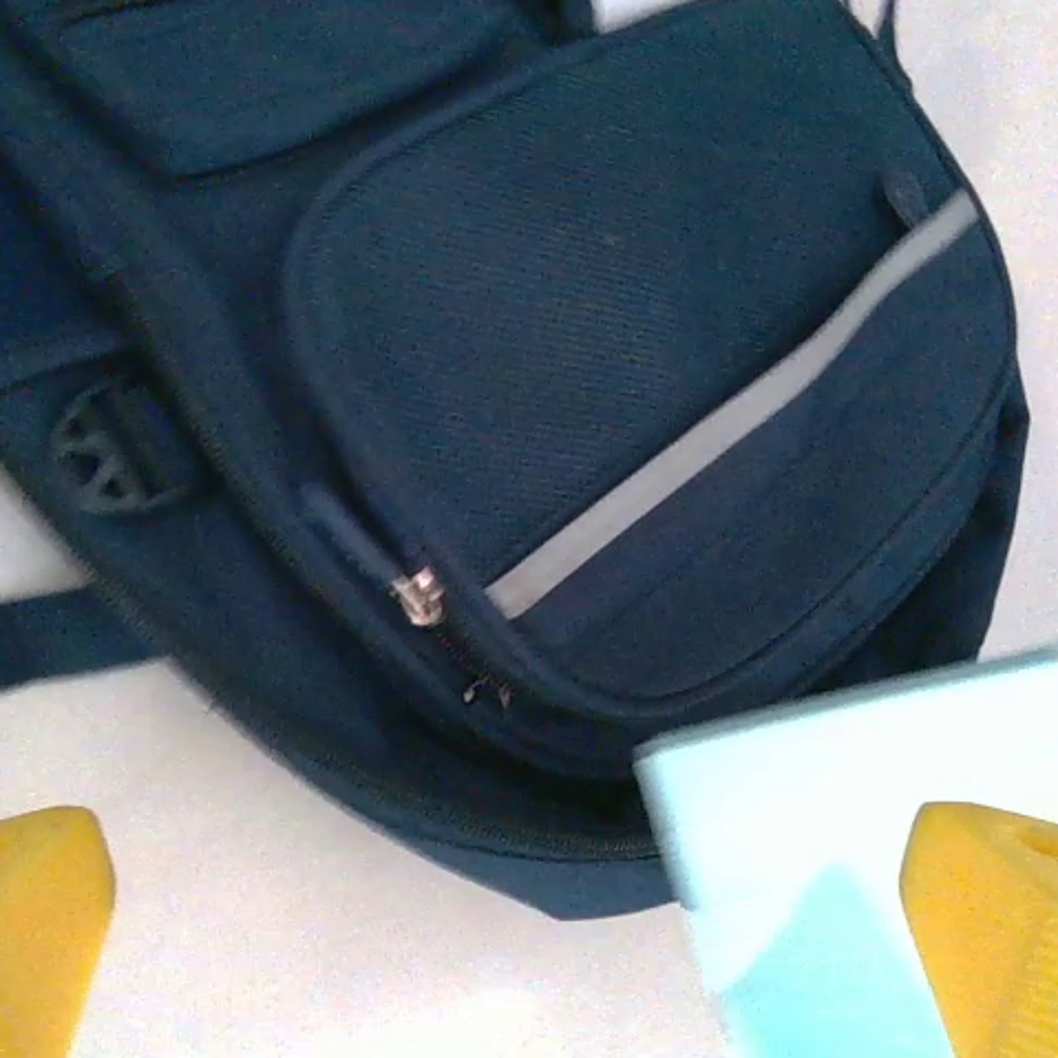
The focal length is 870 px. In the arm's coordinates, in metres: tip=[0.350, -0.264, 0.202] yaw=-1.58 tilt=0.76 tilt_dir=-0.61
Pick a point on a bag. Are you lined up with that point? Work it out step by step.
Bag: pixel (522, 394)
Spot straight below the gripper: (210, 738)
Offset right in the image ≈ 0.053 m
Offset up in the image ≈ 0.084 m
Image right, in the arm's axes = (cos(yaw), sin(yaw)) = (cos(-1.58), sin(-1.58)) = (-0.009, -1.000)
Image up, in the arm's axes = (-sin(yaw), cos(yaw)) = (1.000, -0.009)
Move = offset right × image right + offset up × image up = 0.053 × (-0.009, -1.000) + 0.084 × (1.000, -0.009) = (0.084, -0.054) m
Goal = tip + move = (0.350, -0.264) + (0.084, -0.054) = (0.434, -0.318) m
Distance to move = √(0.084² + (-0.054)²) = 0.100 m
Lined up (within 0.02 m)? 0.100 ≥ 0.02, so no
